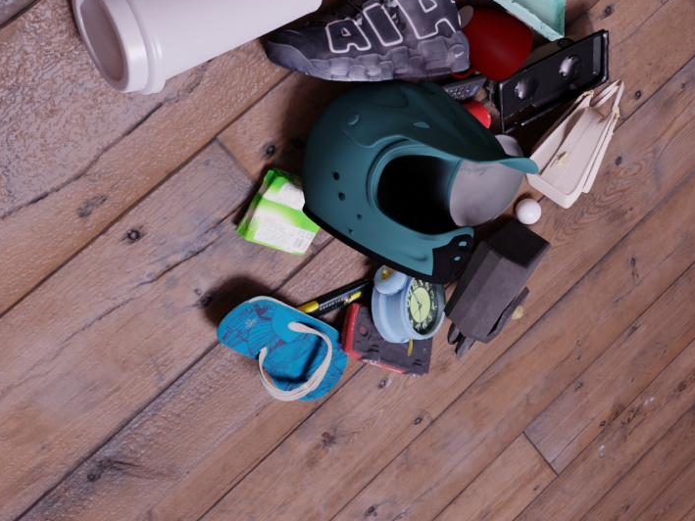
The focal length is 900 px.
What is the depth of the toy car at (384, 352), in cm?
133.9
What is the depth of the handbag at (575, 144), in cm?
132.7
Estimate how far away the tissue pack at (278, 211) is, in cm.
113.3
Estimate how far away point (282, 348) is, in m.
1.19
